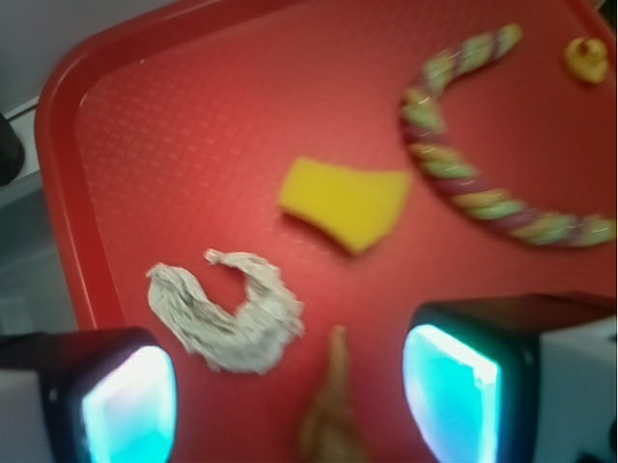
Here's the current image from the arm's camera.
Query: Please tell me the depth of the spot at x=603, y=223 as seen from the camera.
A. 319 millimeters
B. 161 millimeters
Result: B. 161 millimeters
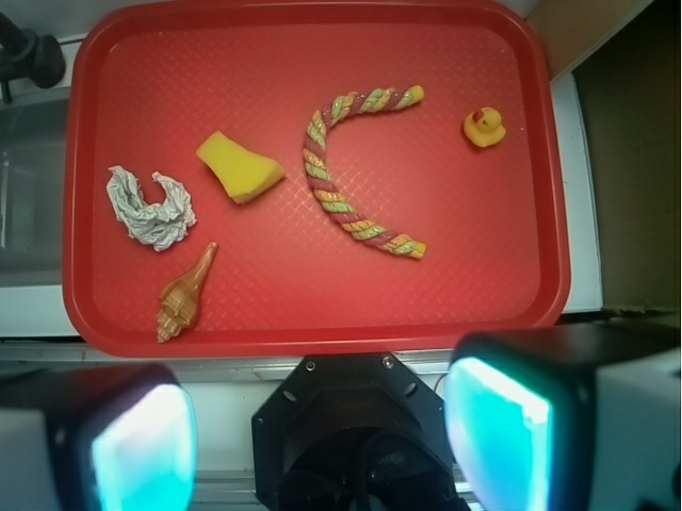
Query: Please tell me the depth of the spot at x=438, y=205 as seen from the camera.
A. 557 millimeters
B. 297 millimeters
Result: B. 297 millimeters
